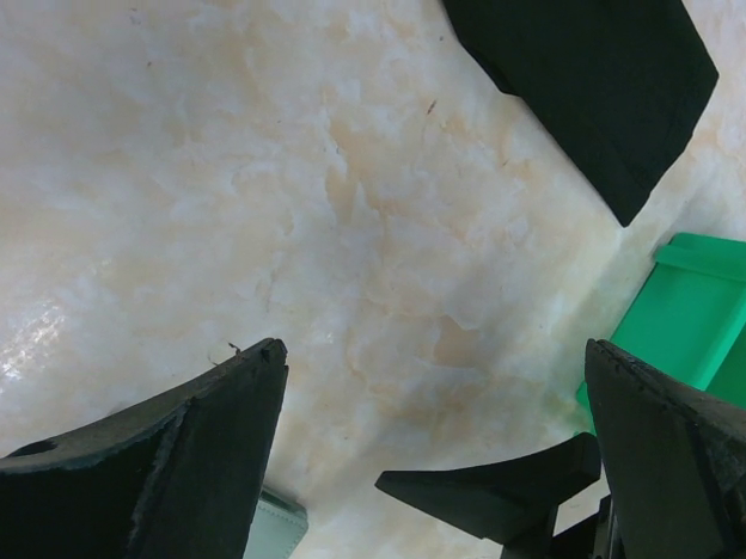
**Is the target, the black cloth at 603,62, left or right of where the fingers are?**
Right

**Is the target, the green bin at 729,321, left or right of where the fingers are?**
Right

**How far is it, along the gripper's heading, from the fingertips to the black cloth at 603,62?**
213 mm

